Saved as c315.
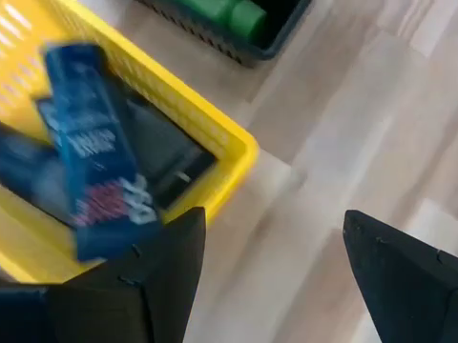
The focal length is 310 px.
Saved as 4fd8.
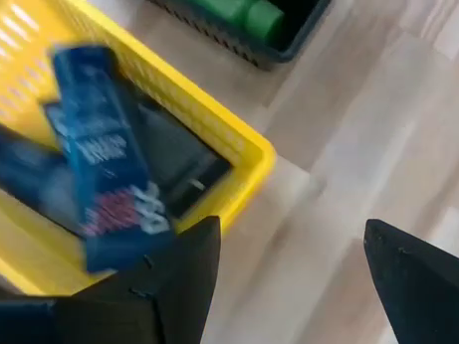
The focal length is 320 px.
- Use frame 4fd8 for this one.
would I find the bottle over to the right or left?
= left
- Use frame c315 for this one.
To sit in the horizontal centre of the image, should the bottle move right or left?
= right
